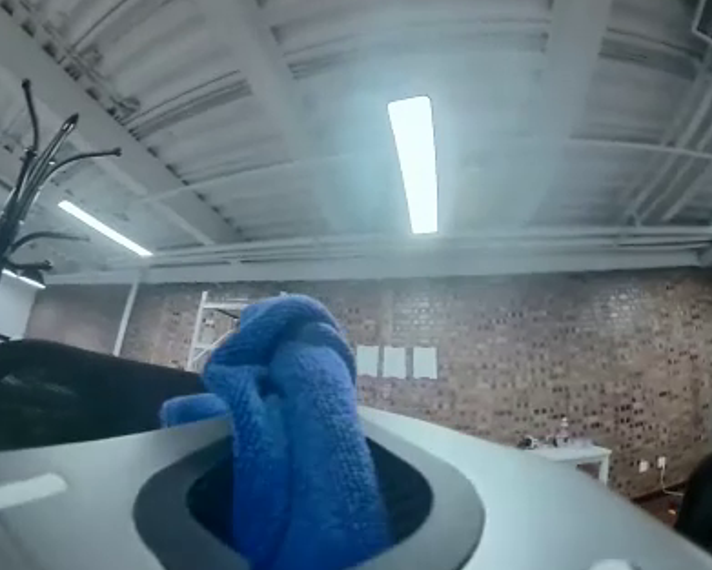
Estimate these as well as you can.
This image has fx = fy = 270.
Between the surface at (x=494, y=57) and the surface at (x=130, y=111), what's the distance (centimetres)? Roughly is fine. About 260 cm apart.
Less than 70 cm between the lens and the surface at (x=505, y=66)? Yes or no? No.
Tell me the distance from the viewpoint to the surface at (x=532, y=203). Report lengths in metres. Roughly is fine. Close to 2.02 m.
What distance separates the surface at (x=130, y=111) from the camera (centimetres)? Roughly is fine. Estimated at 149 cm.
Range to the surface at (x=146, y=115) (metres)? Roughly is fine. 1.56 m.
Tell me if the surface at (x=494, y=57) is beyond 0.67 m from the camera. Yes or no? Yes.
